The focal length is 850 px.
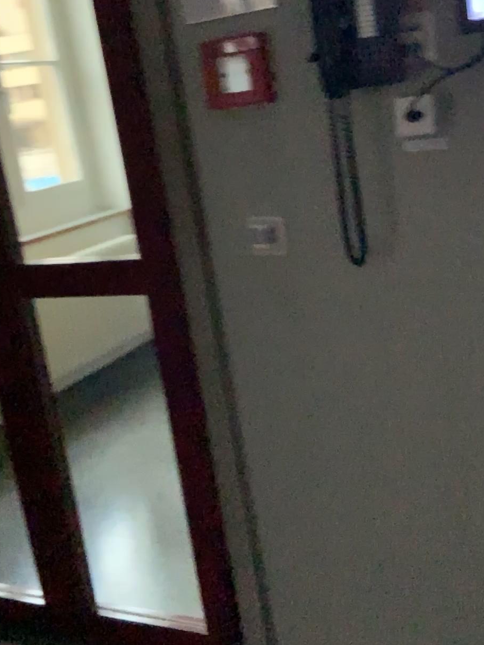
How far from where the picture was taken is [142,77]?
185cm

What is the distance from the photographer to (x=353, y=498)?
1867mm

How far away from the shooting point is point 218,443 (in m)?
1.98

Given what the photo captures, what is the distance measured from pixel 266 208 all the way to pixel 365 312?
0.30 metres

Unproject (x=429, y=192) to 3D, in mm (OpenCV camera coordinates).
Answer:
(353, -245, 1577)

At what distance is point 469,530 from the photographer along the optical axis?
5.76 feet

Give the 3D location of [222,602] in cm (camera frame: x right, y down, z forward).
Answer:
(-5, 69, 217)

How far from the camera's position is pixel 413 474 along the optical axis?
1.78 m

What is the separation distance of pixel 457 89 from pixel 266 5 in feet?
1.36

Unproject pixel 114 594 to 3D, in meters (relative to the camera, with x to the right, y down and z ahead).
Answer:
(-0.39, 0.83, 2.70)

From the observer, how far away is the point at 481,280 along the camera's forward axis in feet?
5.18

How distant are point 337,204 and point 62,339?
10.4 ft

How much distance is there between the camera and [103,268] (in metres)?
2.06

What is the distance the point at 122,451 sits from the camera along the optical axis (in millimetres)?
3785

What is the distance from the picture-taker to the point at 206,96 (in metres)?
1.73

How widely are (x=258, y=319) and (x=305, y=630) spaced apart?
76 cm

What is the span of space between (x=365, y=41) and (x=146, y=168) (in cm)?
62
